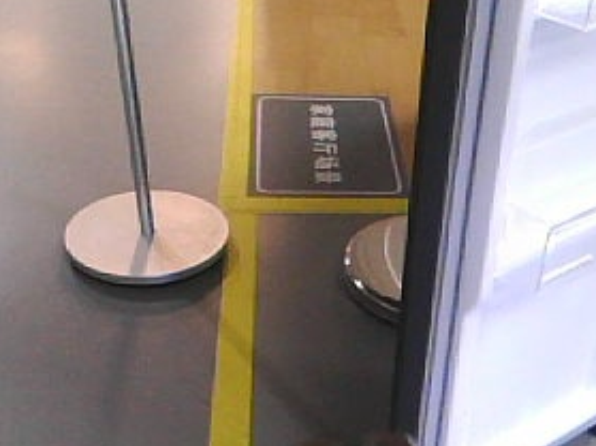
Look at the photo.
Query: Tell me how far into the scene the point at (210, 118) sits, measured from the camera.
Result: about 7.4 feet
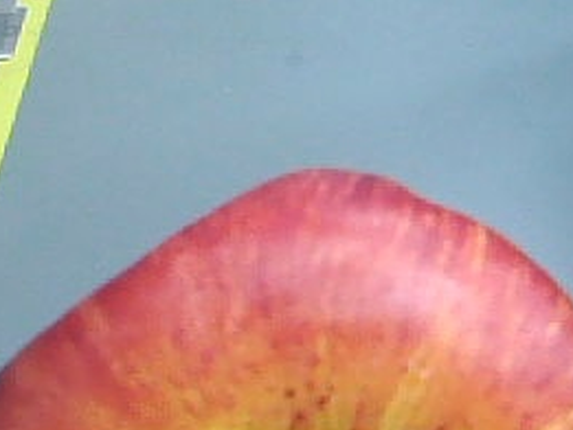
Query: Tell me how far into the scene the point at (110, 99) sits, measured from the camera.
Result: about 5.1 feet
